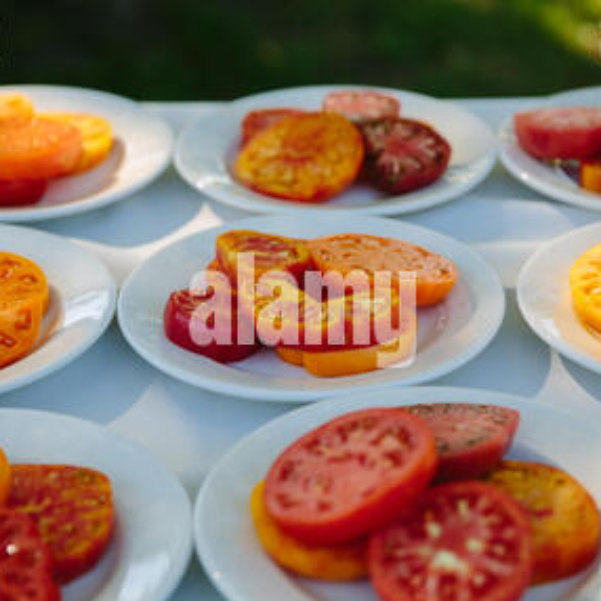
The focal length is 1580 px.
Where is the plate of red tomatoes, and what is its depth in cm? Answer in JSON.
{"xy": [436, 517], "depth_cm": 73.5}
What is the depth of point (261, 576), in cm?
74.6
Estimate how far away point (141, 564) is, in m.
0.76
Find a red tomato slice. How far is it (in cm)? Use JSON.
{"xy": [349, 475], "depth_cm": 74.9}
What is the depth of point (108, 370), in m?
0.94
